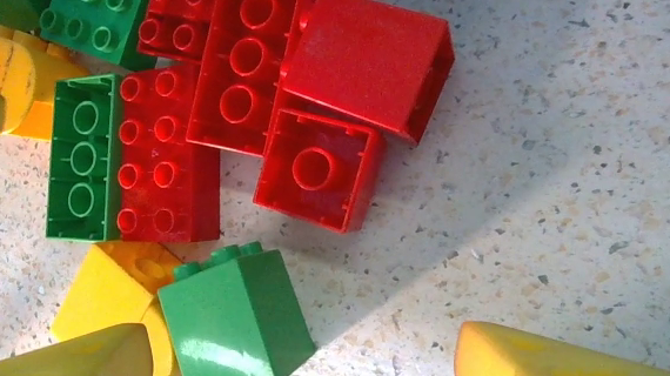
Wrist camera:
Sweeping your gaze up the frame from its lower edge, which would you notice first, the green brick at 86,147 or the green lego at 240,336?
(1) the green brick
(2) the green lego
(2)
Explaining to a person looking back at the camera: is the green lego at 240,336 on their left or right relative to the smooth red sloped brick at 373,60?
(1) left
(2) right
(2)
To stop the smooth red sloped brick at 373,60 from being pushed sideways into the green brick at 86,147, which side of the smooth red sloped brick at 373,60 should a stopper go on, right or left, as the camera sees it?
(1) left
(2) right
(1)
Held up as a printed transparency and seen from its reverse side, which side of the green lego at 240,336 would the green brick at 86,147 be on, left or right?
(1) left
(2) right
(2)
